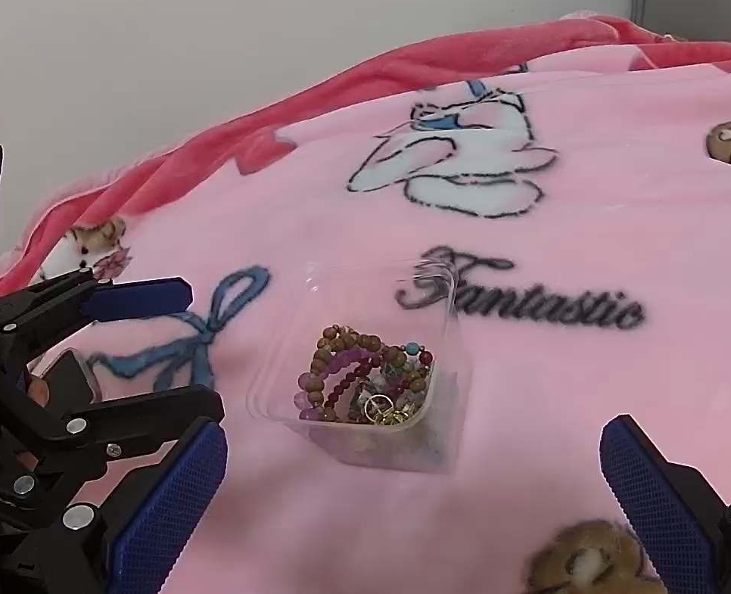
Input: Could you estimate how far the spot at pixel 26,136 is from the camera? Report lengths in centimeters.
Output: Around 62.0cm.
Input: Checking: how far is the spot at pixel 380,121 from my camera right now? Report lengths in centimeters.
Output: Around 53.2cm.
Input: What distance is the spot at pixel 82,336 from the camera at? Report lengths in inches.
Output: Around 14.7in.
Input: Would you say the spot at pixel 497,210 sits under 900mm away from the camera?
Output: Yes.
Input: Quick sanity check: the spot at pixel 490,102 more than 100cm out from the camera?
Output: No.
